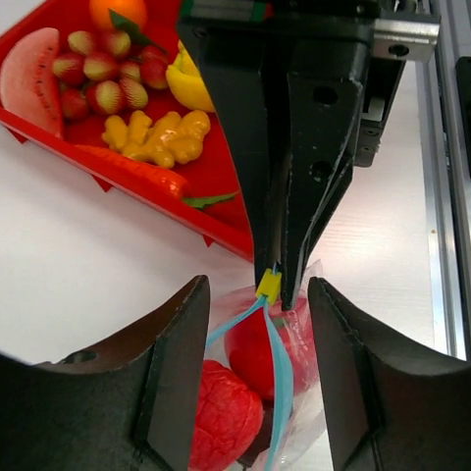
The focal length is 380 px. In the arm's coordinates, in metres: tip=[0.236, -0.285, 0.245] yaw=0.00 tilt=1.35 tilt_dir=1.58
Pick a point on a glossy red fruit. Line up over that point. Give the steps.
Glossy red fruit: pixel (253, 363)
Where the gripper would land: (265, 307)
Error right in the picture ≈ -0.011 m
Error up in the picture ≈ -0.010 m
Picture right, in the arm's axes = (cos(yaw), sin(yaw)) = (cos(0.00), sin(0.00)) = (1.000, 0.000)
Picture up, in the arm's axes = (-sin(yaw), cos(yaw)) = (0.000, 1.000)
Move = error right × picture right + error up × picture up = -0.011 × (1.000, 0.000) + (-0.010) × (0.000, 1.000) = (-0.011, -0.010) m
New position = tip + move = (0.236, -0.285) + (-0.011, -0.010) = (0.225, -0.295) m
Distance to move = √((-0.011)² + (-0.010)²) = 0.015 m
Lined up to begin with (within 0.02 m)? 0.015 < 0.02, so yes
